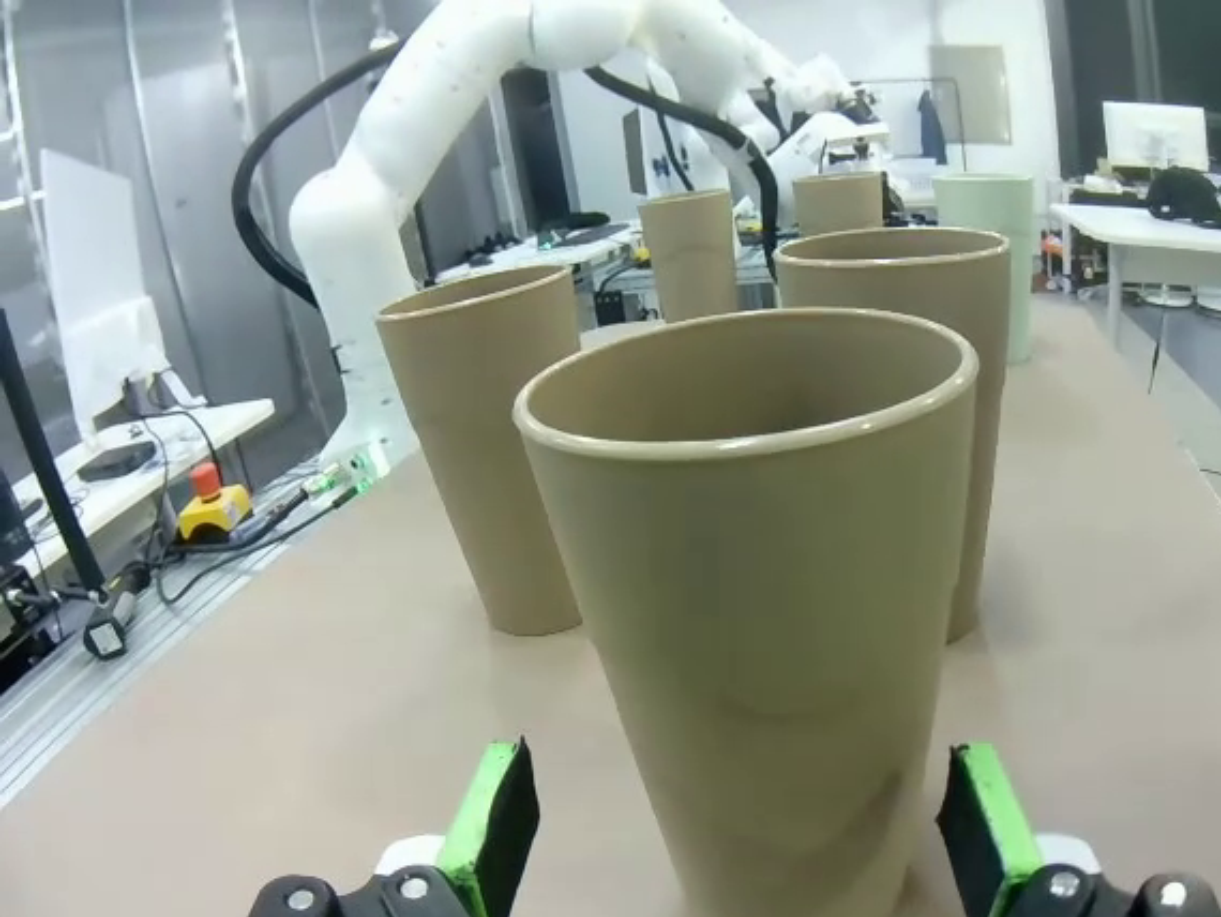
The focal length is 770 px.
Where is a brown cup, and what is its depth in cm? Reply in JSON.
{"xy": [468, 341], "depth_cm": 28.1}
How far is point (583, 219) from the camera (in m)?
3.581
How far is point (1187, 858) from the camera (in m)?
0.187
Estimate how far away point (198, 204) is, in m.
3.107
